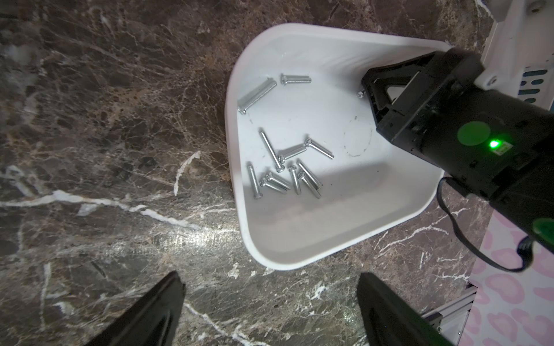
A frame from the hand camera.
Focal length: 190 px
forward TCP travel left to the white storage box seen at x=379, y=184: 15.8 cm
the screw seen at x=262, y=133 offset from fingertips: 0.8 cm to the left, 3.7 cm up, 11.3 cm forward
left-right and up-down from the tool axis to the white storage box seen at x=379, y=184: 14.3 cm to the right, 3.9 cm down
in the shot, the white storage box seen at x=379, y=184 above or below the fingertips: above
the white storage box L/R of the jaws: right
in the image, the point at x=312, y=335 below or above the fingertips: below
